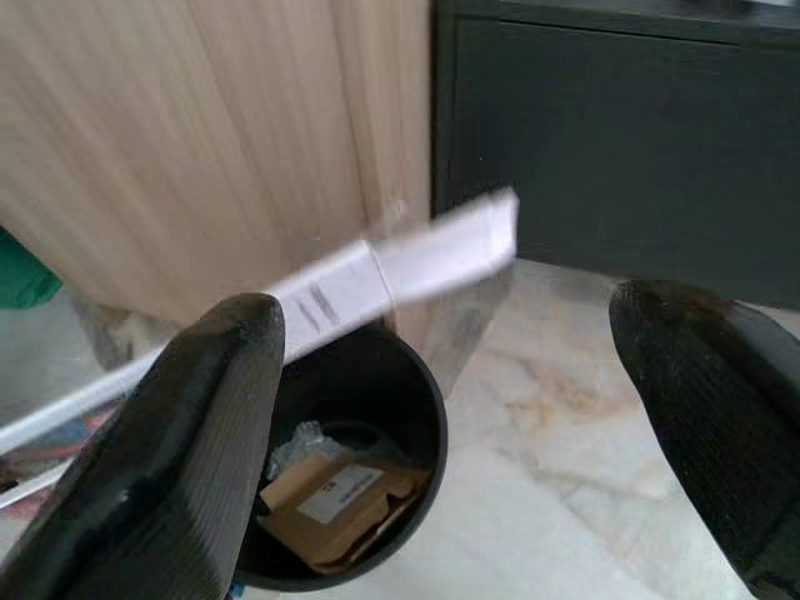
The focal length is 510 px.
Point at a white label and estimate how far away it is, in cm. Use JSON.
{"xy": [343, 488], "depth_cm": 62.5}
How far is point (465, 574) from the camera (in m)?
0.684
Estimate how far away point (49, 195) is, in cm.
60.3
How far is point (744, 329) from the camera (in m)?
0.069
